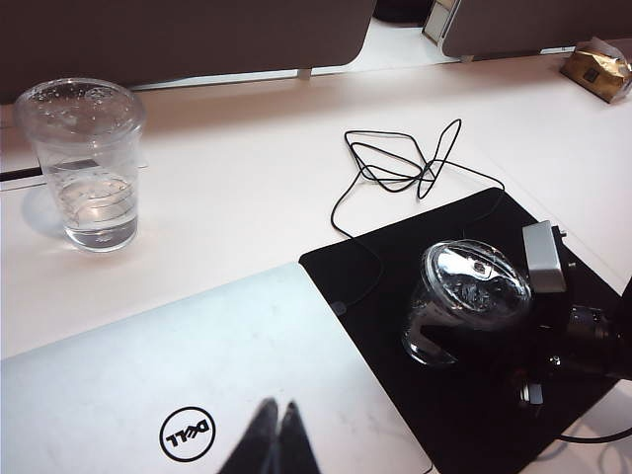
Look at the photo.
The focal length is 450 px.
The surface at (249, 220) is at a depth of 52 centimeters.
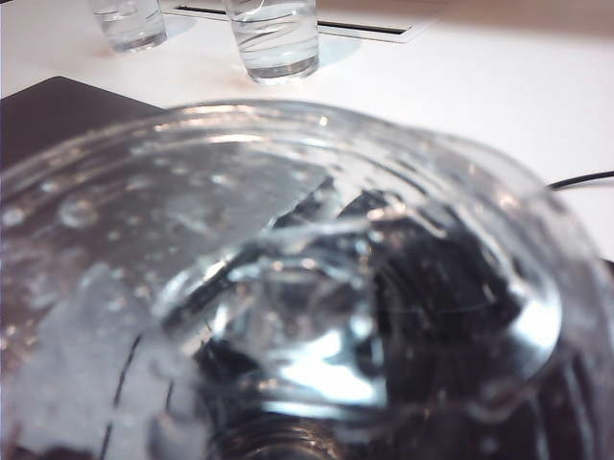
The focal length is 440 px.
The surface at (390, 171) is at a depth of 23 centimeters.
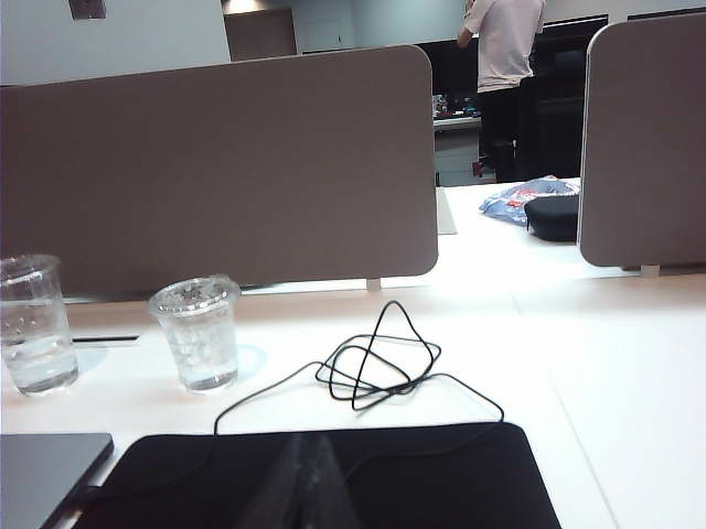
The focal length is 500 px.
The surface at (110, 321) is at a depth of 76 centimeters.
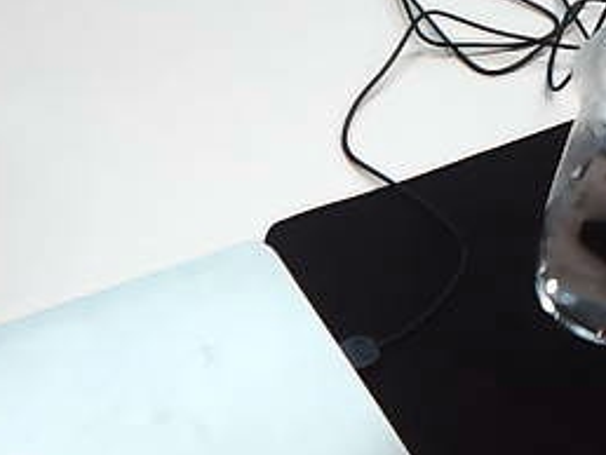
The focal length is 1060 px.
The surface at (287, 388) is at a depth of 43 centimeters.
